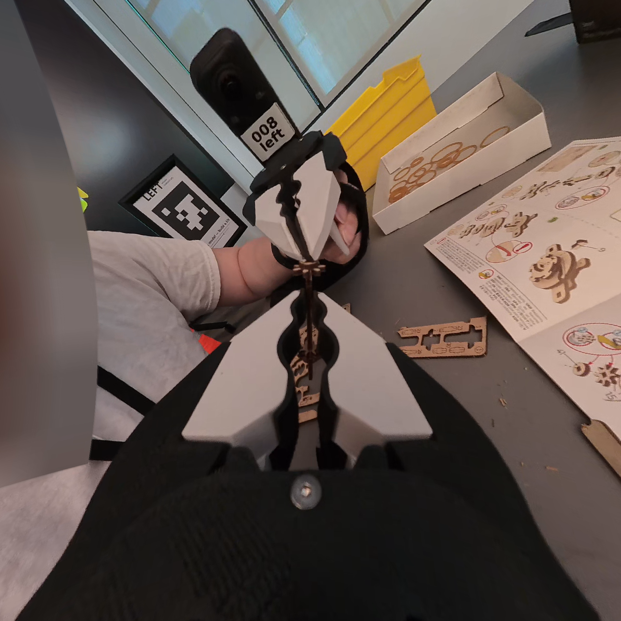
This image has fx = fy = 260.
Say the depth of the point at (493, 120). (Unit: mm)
330 millimeters.

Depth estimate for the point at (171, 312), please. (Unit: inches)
14.1 inches.

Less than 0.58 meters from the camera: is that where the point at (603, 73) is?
Yep.

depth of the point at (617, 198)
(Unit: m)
0.153 meters.

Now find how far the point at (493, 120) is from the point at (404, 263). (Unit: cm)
23.6 centimeters.

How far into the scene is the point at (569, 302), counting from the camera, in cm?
14.8 centimeters.

